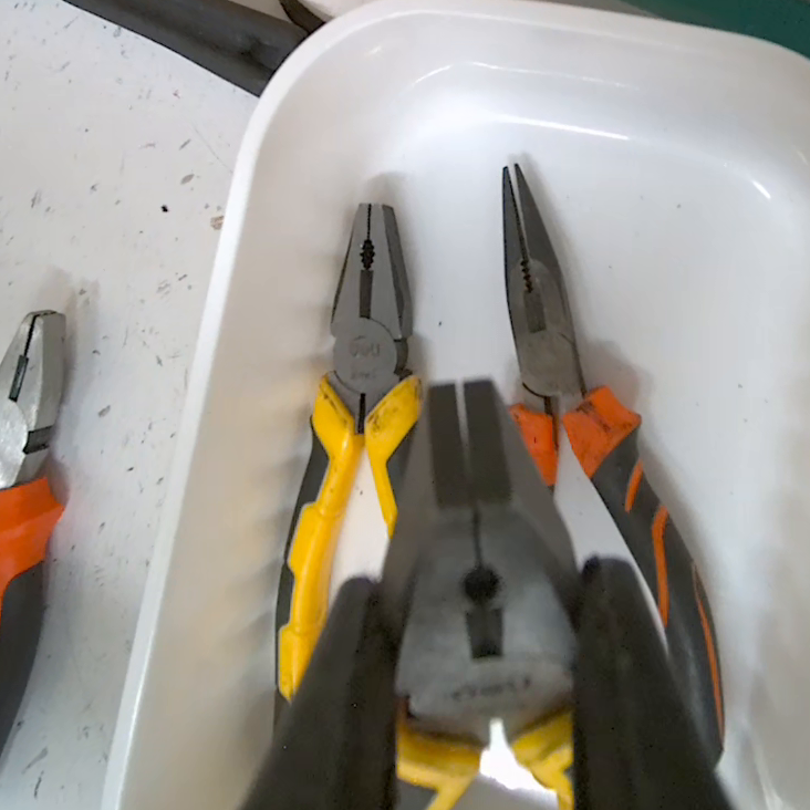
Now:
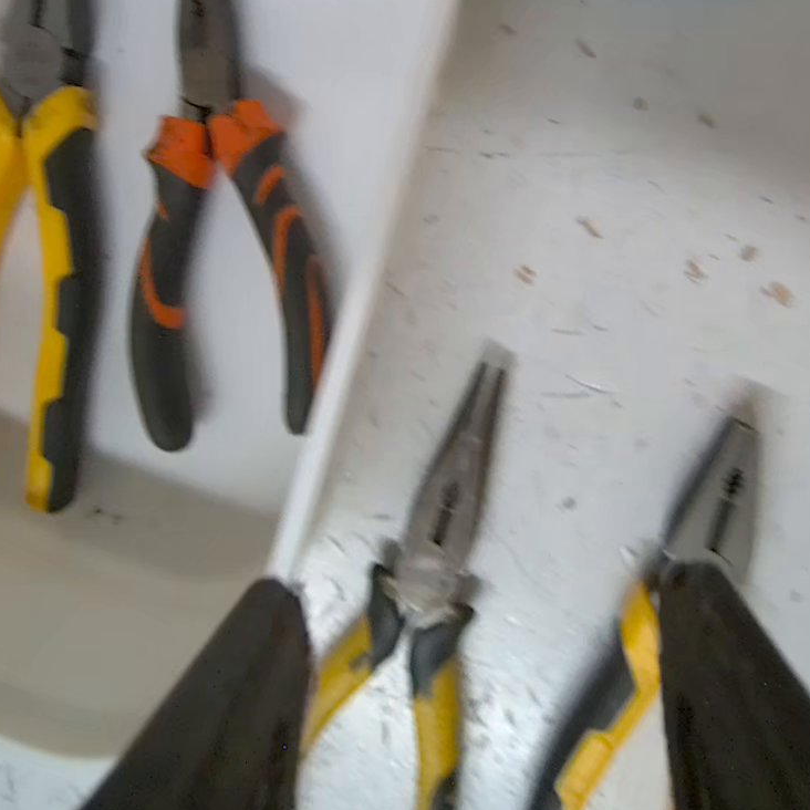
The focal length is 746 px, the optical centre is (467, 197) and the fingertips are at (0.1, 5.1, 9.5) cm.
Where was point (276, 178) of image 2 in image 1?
[639, 477]
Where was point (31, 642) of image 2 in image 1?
out of view
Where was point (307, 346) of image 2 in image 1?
[708, 679]
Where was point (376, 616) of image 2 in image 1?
out of view
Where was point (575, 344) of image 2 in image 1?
out of view
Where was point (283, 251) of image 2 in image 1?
[664, 567]
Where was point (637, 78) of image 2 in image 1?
out of view
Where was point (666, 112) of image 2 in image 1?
out of view
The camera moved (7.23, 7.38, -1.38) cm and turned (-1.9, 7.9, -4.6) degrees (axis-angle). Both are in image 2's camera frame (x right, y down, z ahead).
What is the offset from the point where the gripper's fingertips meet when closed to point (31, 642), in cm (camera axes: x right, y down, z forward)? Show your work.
In image 1: out of view, so can't triangulate
Estimated depth: about 20.4 cm
Right of the camera: about -12.0 cm
Down from the camera: about 11.4 cm
From the fingertips = (right, down, depth) - fingertips = (-12.0, 11.4, 20.4) - (0.1, 5.1, 9.5) = (-12.1, 6.3, 10.9) cm
Between the fingers? no
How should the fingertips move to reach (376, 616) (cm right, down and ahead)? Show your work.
In image 1: out of view, so can't triangulate
Estimated depth: about 22.4 cm
Right of the camera: about -2.7 cm
Down from the camera: about 11.8 cm
From the fingertips = (right, down, depth) - fingertips = (-2.7, 11.8, 22.4) - (0.1, 5.1, 9.5) = (-2.8, 6.7, 12.9) cm
Between the fingers? no
